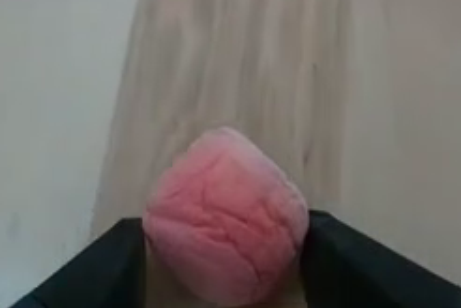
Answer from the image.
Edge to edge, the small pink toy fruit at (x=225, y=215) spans 1.1 inches.
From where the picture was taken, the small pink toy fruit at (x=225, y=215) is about 4.0 inches away.
